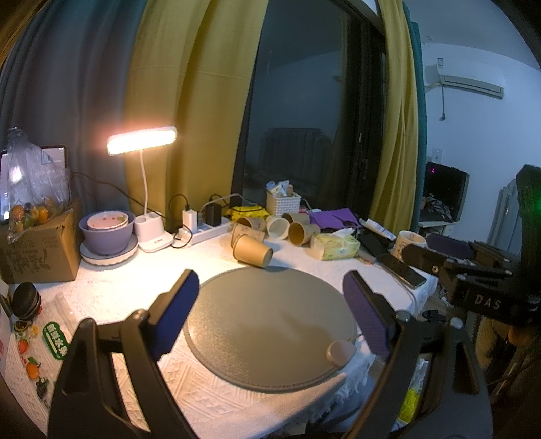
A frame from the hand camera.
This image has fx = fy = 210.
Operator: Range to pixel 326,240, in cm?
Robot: 54.1 cm, roughly.
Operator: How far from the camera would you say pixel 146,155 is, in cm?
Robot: Depth: 45.1 cm.
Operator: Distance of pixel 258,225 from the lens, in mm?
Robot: Looks like 633 mm.
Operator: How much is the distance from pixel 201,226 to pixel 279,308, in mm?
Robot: Close to 377 mm.
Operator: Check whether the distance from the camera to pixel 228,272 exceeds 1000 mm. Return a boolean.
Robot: False
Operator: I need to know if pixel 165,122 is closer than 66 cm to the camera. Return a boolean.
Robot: True
